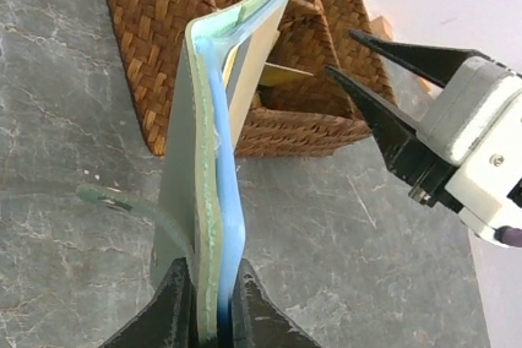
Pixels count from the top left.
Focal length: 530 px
fingertips to the card holder near [207, 156] along approach axis - 0.3 inches
